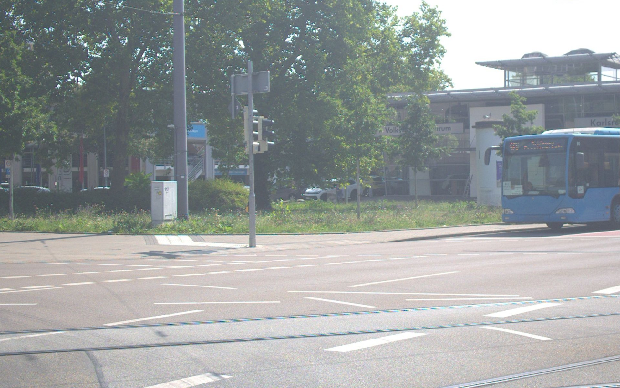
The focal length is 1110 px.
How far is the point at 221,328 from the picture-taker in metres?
11.4

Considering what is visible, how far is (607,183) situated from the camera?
3187cm

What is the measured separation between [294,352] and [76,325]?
301 cm

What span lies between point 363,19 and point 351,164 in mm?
9688

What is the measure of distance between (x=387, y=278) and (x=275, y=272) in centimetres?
245

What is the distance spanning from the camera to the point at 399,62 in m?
51.8

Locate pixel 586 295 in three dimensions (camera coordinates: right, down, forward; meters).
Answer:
(3.57, 1.34, 14.18)

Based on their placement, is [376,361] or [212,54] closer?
[376,361]

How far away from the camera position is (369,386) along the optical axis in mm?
8138

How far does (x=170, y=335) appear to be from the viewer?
1077 centimetres

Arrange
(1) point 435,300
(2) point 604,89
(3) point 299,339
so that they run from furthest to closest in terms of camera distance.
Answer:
1. (2) point 604,89
2. (1) point 435,300
3. (3) point 299,339

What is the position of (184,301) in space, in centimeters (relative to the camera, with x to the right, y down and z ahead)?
(-154, 138, 1381)

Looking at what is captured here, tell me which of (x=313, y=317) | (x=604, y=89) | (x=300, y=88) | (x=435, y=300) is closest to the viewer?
(x=313, y=317)

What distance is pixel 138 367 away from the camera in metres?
8.93

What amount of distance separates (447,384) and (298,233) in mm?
21856

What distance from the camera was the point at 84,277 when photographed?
56.1ft

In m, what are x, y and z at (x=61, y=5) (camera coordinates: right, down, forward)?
(-10.13, -7.50, 45.46)

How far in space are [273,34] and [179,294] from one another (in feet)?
133

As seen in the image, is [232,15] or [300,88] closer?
[232,15]

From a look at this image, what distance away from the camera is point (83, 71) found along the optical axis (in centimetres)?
5236

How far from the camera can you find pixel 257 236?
1141 inches

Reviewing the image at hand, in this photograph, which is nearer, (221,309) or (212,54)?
(221,309)

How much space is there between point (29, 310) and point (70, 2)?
30326 millimetres
